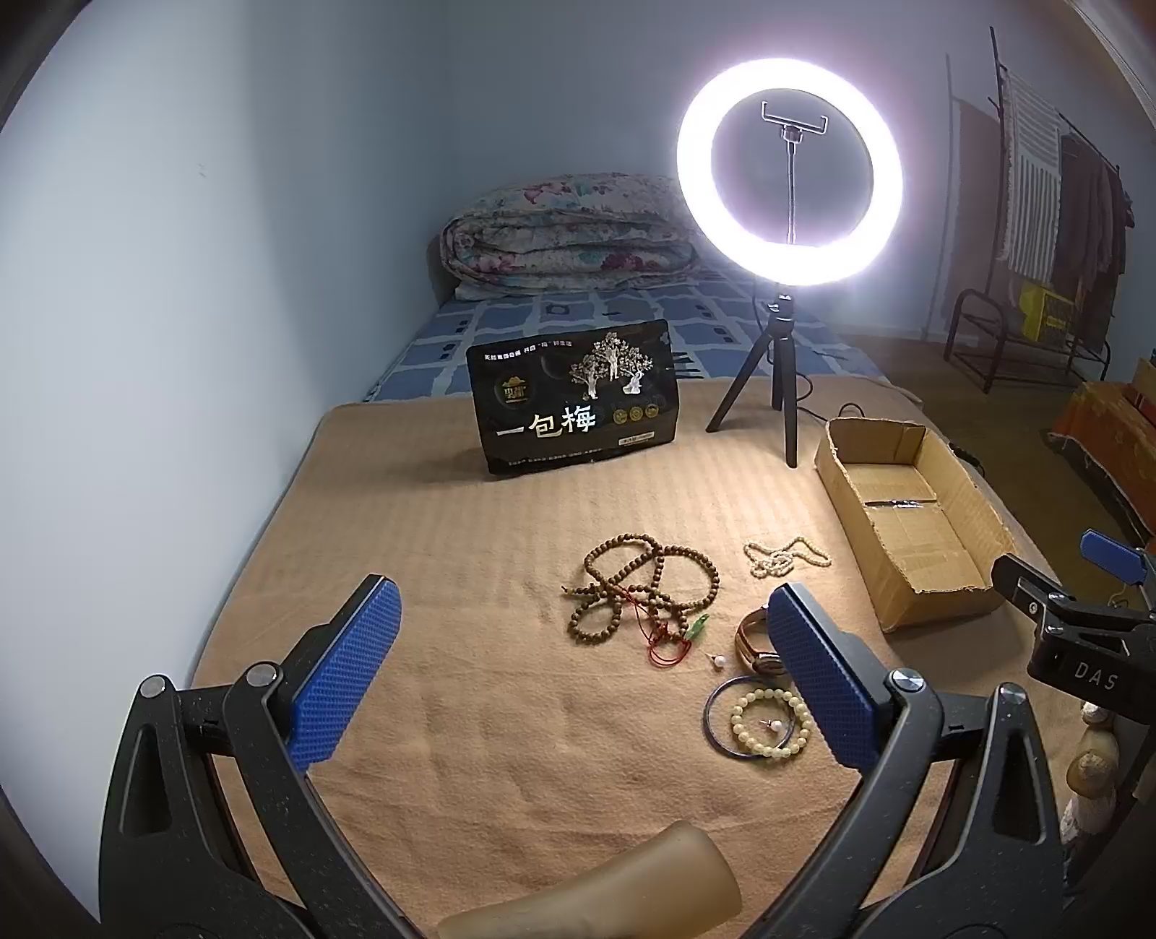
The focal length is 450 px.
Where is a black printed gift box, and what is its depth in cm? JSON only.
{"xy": [555, 399], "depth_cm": 49.0}
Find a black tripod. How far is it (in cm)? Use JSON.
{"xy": [780, 314], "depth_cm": 46.0}
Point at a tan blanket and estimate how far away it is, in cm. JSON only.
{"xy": [503, 754], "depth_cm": 25.8}
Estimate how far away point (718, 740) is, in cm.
25.5
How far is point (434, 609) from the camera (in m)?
0.363
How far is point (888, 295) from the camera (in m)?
1.627
